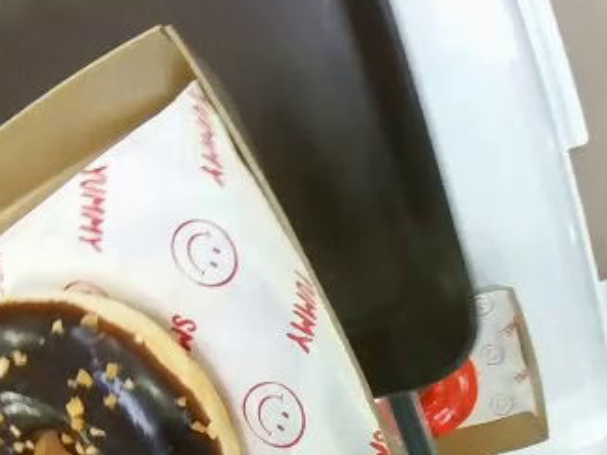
more distant of the donut near (85, 440) / the surface at (579, 410) = surface at (579, 410)
direct distance the surface at (225, 225)–the box near (30, 188) (centimeters) = 5.6
the surface at (570, 257) vs the box near (30, 188) closest = box near (30, 188)
measured depth of the surface at (225, 225) (centimeters) = 15.4
